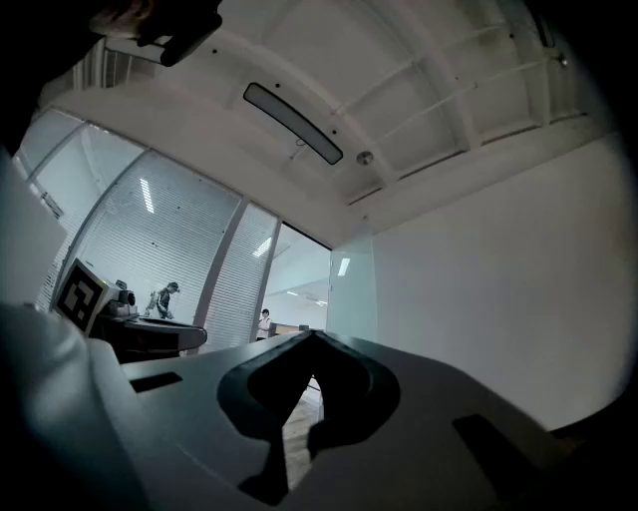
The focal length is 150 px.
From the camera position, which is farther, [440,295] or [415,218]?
[415,218]

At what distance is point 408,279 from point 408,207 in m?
1.136

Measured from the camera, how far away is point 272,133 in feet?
6.379

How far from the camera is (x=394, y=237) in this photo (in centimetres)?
186.9

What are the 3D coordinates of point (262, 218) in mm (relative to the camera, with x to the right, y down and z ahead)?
(-597, -418, 1558)

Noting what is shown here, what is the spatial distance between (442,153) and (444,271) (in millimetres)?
2027

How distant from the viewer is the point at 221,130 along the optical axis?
1.406m

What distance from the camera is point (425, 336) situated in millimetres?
1156

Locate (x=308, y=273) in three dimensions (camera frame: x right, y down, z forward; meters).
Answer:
(-0.193, 0.387, 3.257)

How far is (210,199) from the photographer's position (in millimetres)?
1194

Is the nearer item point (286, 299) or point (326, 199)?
point (326, 199)

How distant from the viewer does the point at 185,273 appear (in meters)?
0.917

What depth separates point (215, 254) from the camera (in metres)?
1.118

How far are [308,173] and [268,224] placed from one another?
1426 mm

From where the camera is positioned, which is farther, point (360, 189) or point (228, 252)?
point (360, 189)

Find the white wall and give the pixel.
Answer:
(498,279)

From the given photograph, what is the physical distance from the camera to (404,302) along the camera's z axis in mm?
1456

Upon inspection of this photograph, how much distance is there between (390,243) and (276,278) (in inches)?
131.67
